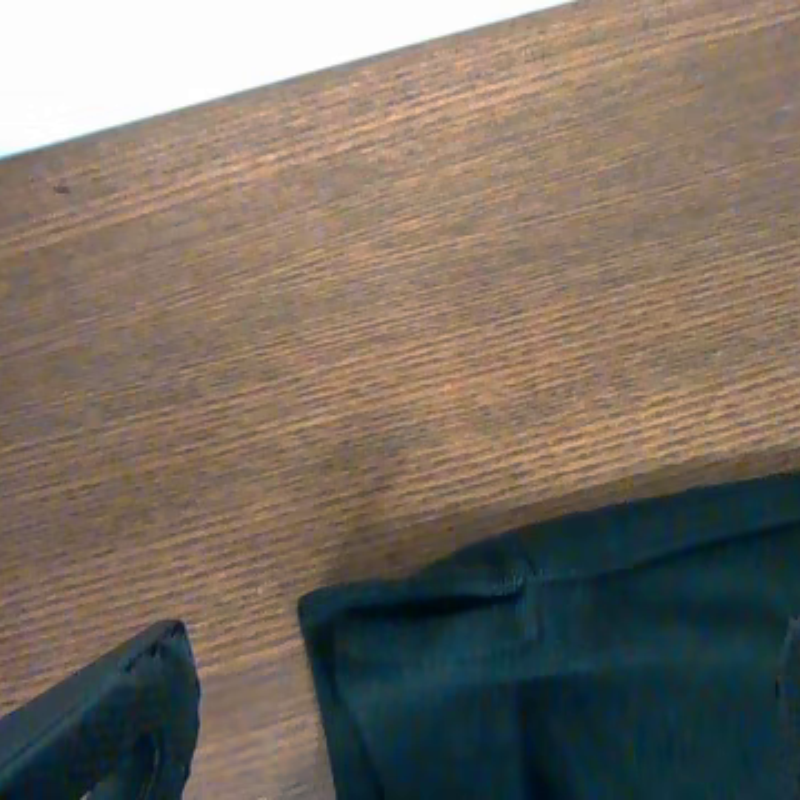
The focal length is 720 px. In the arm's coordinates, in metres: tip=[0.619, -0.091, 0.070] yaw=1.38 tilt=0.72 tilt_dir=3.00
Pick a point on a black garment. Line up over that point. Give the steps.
Black garment: at (547, 670)
Spot straight below the gripper: (501, 631)
Error right in the image ~ 0.011 m
Error up in the image ~ -0.008 m
Image right, in the arm's axes = (cos(yaw), sin(yaw)) = (cos(1.38), sin(1.38)) = (0.190, 0.982)
Image up, in the arm's axes = (-sin(yaw), cos(yaw)) = (-0.982, 0.190)
Move = error right * image right + error up * image up = 0.011 * (0.190, 0.982) + (-0.008) * (-0.982, 0.190) = (0.010, 0.009) m
Goal = tip + move = (0.619, -0.091) + (0.010, 0.009) = (0.629, -0.082) m
Length of the move = sqrt(0.010**2 + 0.009**2) = 0.013 m
Already lined up (within 0.02 m)? 0.013 < 0.02, so yes
